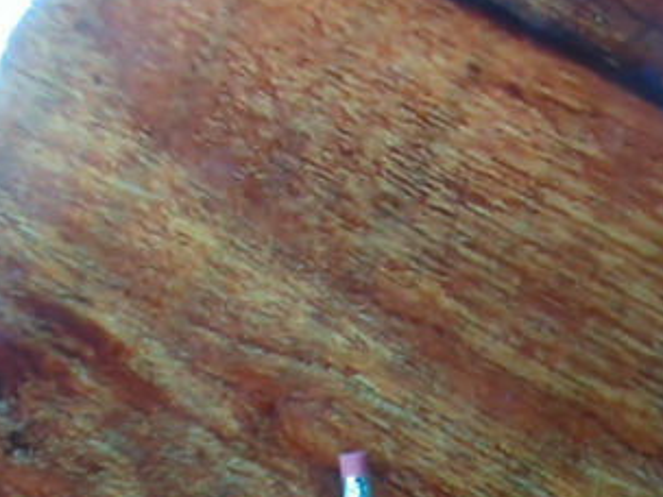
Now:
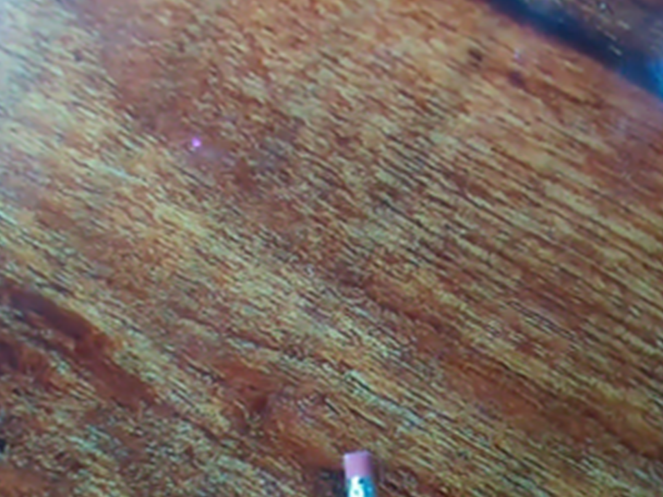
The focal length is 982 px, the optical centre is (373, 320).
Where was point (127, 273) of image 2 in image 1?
[144, 284]
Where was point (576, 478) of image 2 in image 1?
[575, 477]
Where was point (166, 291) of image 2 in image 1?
[181, 300]
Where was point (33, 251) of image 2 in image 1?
[56, 264]
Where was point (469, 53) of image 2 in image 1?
[469, 67]
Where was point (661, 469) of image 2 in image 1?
[659, 468]
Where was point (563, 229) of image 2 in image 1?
[561, 235]
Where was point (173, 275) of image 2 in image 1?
[187, 285]
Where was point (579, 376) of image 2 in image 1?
[577, 377]
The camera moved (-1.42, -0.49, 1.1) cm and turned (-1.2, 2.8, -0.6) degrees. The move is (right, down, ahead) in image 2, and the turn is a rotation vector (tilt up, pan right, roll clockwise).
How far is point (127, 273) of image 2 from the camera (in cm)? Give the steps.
Same point in image 1: (144, 284)
Lens distortion: small
Without the rotation = (144, 284) rotated by (1.2, -2.8, 0.6) degrees = (93, 260)
Parallax in x = 93 − 127 = -34 px
Pixels from centre = 93 − 373 = -280 px
Depth = (focal length × move right − pixels from centre × move ahead) / parallax = (982 × (-1.42) − (-280) × 1.1) / (-34) = (-1394.44 − (-308)) / (-34) = -1086.44 / (-34) = 32.0 cm
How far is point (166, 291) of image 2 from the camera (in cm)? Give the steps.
Same point in image 1: (181, 300)
Lens distortion: small
Without the rotation = (181, 300) rotated by (1.2, -2.8, 0.6) degrees = (131, 277)
Parallax in x = 131 − 166 = -35 px
Pixels from centre = 131 − 373 = -242 px
Depth = (focal length × move right − pixels from centre × move ahead) / parallax = (982 × (-1.42) − (-242) × 1.1) / (-35) = (-1394.44 − (-266.2)) / (-35) = -1128.24 / (-35) = 32.2 cm
